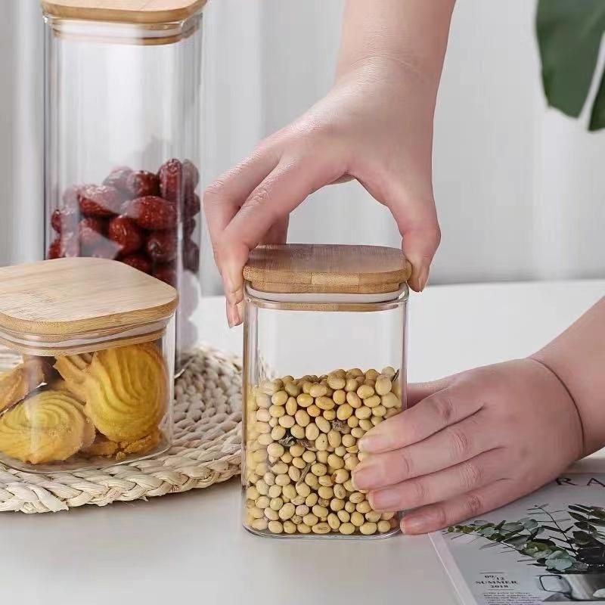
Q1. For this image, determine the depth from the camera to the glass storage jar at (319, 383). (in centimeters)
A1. 70.1 centimeters

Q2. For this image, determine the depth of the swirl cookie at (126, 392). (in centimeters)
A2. 75.4 centimeters

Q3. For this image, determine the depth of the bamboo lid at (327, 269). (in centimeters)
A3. 68.7 centimeters

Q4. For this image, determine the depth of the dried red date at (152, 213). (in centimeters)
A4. 92.2 centimeters

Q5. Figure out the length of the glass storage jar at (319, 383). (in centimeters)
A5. 14.1 centimeters

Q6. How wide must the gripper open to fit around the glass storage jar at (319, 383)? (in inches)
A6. 3.1 inches

